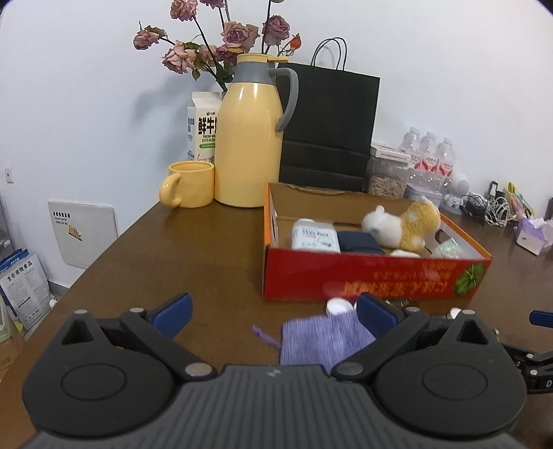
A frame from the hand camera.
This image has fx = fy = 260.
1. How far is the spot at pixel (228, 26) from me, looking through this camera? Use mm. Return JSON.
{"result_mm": 398}
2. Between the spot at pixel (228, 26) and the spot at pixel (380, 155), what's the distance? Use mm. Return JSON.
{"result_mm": 445}
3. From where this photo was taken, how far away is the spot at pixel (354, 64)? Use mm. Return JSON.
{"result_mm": 594}
